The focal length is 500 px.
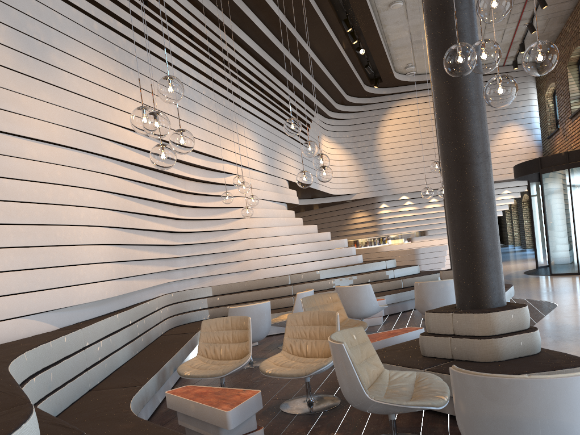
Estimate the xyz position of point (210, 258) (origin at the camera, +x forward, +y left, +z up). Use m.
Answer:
(8.19, 1.31, -0.68)

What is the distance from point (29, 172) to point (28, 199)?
230 millimetres

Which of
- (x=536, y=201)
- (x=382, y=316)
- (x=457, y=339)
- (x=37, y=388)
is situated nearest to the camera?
(x=37, y=388)

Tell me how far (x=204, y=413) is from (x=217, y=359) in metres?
1.45

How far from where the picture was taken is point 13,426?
144 cm

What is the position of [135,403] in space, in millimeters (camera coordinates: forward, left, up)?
(3710, 1189, -1425)

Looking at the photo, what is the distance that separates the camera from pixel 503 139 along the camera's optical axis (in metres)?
15.9

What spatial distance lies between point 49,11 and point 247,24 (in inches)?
198

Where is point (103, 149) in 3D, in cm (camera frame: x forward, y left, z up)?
(516, 189, 68)

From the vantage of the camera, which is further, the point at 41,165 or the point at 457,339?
the point at 41,165

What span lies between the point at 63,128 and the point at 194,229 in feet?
10.8

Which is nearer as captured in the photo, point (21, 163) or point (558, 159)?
point (21, 163)

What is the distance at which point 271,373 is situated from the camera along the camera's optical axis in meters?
3.97

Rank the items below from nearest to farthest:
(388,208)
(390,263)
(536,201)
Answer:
(390,263) < (536,201) < (388,208)

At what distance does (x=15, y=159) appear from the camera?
4027 mm

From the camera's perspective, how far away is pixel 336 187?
51.7 feet

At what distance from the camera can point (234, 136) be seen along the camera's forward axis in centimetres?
855

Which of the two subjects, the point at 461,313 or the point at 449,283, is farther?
the point at 449,283

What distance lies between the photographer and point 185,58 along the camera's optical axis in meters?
7.23

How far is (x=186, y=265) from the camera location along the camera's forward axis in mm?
7814

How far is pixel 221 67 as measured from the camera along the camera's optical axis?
8663 mm

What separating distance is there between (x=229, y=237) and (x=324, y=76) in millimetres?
6447

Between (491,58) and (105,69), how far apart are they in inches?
161
